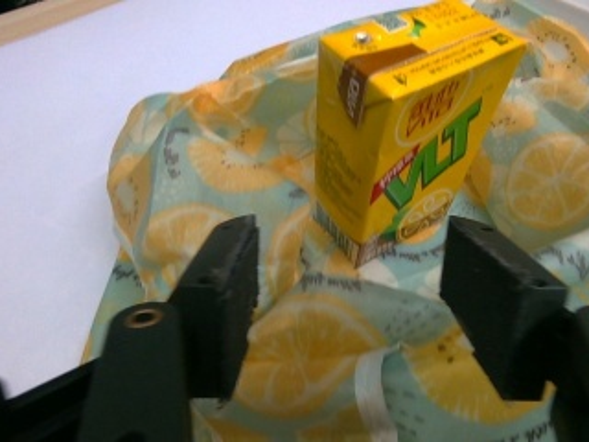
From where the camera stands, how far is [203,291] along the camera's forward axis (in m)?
0.070

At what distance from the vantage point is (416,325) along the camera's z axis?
117 millimetres

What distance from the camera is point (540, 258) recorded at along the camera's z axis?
0.124m

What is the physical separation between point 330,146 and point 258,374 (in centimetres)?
9.2

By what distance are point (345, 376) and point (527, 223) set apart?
136mm

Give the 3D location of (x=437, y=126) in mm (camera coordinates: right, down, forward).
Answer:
(55, -36, 150)

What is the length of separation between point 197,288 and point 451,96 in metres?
0.114

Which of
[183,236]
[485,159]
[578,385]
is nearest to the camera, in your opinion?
[578,385]

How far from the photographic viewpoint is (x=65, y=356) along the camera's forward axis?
187 millimetres

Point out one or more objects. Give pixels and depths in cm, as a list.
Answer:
- yellow juice carton [405,120]: 13.5 cm
- lemon-print cloth bag [562,185]: 17.5 cm

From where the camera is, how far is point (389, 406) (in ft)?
0.341

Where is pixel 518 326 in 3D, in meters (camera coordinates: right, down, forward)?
(0.040, 0.019, 0.069)

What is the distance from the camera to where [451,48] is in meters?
0.135

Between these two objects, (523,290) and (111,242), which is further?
(111,242)

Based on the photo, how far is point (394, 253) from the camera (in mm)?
208

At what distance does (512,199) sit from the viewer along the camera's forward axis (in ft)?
0.642

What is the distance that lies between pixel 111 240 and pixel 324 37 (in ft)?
0.514

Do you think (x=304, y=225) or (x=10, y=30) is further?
(x=10, y=30)
